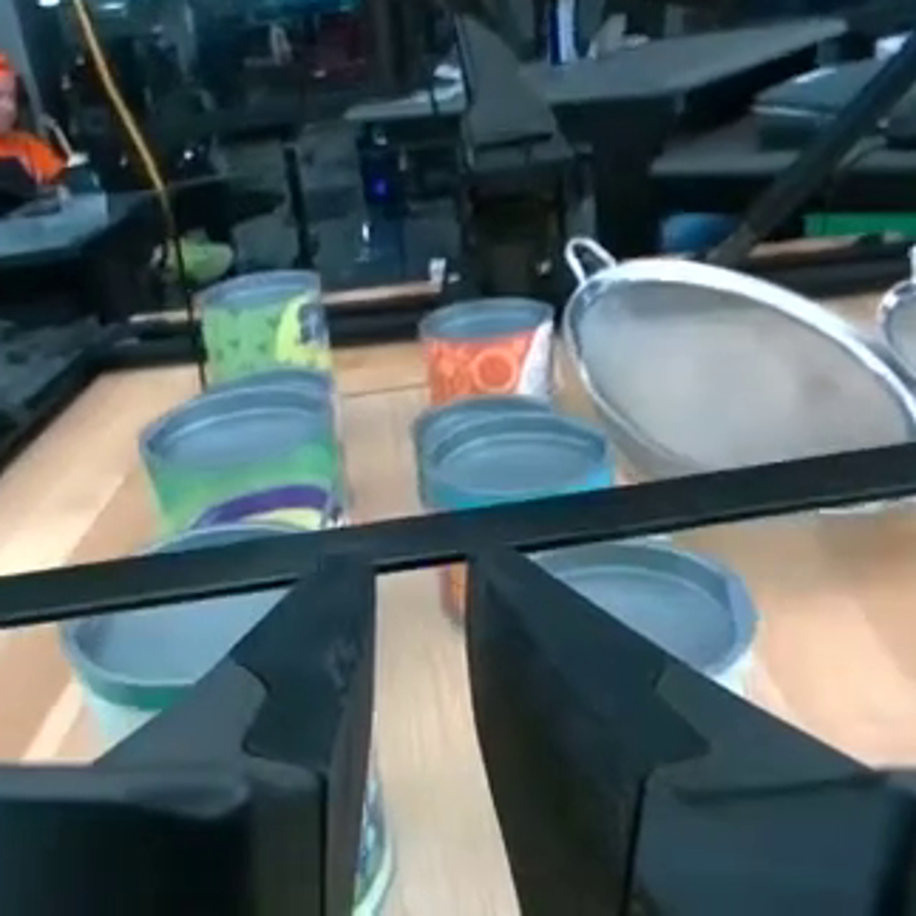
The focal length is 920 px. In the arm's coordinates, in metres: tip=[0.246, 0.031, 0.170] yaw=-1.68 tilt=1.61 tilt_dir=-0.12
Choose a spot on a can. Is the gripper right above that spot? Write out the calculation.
Can: pixel (486, 336)
Where the gripper would land: below the picture
Error right in the picture: about 0.056 m
Error up in the picture: about 0.314 m
Picture right, in the arm's axes = (cos(yaw), sin(yaw)) = (cos(-1.68), sin(-1.68)) = (-0.109, -0.994)
Picture up, in the arm's axes = (-sin(yaw), cos(yaw)) = (0.994, -0.109)
Move = error right * picture right + error up * picture up = 0.056 * (-0.109, -0.994) + 0.314 * (0.994, -0.109) = (0.306, -0.090) m
Target = tip + move = (0.246, 0.031) + (0.306, -0.090) = (0.552, -0.059) m
Distance to move = sqrt(0.306^2 + (-0.090)^2) = 0.319 m
Lined up (within 0.02 m)? 0.319 >= 0.02, so no
